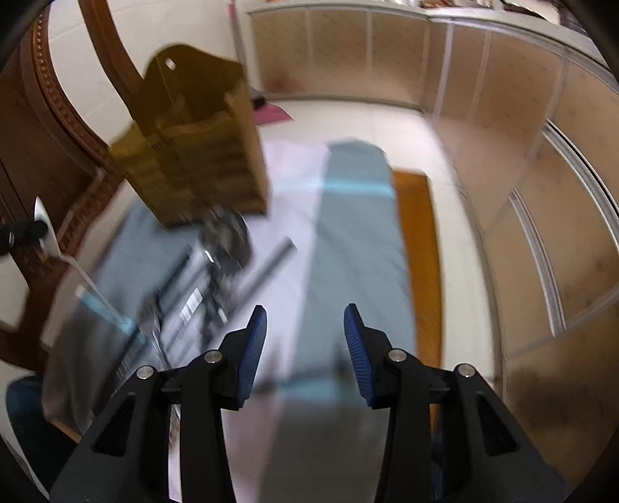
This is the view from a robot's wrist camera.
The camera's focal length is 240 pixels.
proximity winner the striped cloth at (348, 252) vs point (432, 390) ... point (432, 390)
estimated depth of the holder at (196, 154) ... 18.2 centimetres
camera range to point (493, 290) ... 56.9 centimetres
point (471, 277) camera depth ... 64.1 centimetres
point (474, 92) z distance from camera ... 58.8 centimetres
